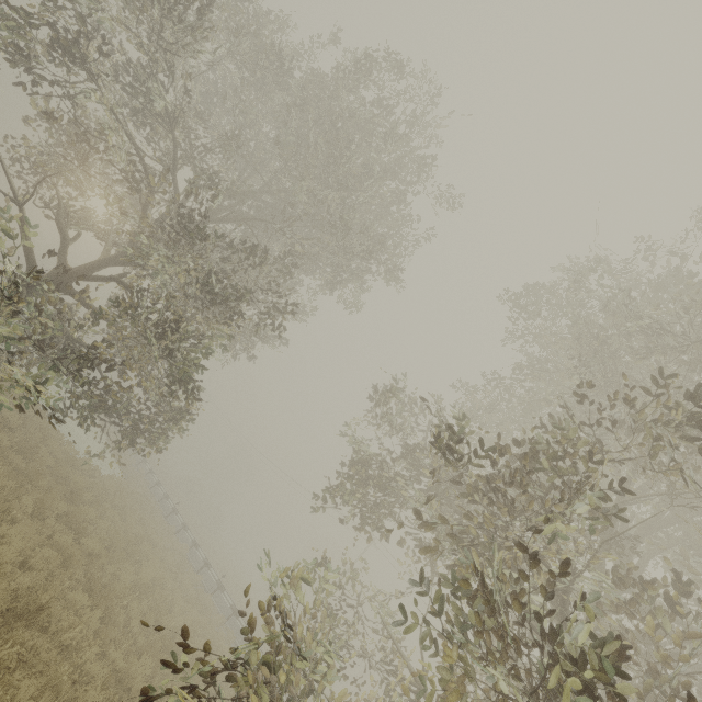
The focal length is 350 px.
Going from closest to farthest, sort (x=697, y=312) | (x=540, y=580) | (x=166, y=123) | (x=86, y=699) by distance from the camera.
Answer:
1. (x=540, y=580)
2. (x=86, y=699)
3. (x=697, y=312)
4. (x=166, y=123)

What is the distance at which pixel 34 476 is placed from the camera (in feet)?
32.8

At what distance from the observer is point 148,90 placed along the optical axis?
877cm

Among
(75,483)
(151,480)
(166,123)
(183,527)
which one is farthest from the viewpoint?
(151,480)

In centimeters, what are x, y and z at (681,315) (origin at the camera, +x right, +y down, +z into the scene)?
(746, -80, 792)

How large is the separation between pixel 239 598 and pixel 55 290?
3208cm

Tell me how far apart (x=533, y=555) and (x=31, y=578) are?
31.0 feet

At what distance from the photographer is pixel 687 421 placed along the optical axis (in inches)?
177

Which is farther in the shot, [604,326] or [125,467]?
[125,467]

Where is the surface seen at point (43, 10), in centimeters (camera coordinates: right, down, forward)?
(-575, -636, 655)

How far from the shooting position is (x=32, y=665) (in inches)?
218

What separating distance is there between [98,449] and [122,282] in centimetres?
2165

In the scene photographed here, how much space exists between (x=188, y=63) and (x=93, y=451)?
23.6 metres

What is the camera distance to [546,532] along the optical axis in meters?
3.57

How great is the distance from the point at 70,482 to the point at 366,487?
1103 centimetres

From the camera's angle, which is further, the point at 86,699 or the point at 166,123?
the point at 166,123

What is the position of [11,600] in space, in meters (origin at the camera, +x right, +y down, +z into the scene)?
(-6.35, 4.67, 6.57)

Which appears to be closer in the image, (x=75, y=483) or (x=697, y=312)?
(x=697, y=312)

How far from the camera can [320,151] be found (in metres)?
10.9

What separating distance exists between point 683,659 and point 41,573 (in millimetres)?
10830

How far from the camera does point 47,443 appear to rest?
43.6ft

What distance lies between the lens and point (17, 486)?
9.19 metres
